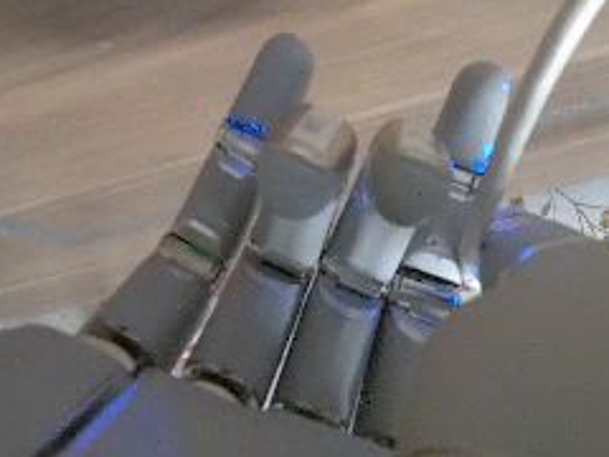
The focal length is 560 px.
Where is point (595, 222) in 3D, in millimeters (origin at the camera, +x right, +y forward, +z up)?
(312, 594, 5)

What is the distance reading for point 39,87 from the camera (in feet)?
0.68

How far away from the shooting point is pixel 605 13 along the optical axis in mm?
238

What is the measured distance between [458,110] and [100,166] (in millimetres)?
207

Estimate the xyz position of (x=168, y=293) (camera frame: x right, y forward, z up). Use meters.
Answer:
(-0.025, 0.103, -0.011)

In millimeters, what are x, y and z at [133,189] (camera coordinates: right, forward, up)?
(-95, 325, 19)

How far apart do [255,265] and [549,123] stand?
31.4 cm

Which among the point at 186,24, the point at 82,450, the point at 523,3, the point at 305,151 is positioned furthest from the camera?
the point at 523,3

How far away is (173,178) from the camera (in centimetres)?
32.2

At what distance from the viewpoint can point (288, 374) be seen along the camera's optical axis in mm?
102

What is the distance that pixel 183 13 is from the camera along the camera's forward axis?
183mm

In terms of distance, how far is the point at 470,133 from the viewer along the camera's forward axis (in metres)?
0.12

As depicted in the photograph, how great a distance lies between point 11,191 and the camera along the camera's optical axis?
0.955 ft

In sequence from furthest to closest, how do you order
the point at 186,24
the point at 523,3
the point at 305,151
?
1. the point at 523,3
2. the point at 186,24
3. the point at 305,151

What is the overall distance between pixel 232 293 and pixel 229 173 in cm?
2.4

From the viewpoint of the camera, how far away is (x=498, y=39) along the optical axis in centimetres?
24.1

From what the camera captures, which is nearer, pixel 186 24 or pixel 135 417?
pixel 135 417

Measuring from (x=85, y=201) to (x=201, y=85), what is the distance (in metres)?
0.14

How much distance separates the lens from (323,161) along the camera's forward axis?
0.10 metres

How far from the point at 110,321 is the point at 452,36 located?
184mm

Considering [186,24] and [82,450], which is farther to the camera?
[186,24]

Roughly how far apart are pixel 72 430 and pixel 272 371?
42mm

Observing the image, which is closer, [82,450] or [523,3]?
[82,450]
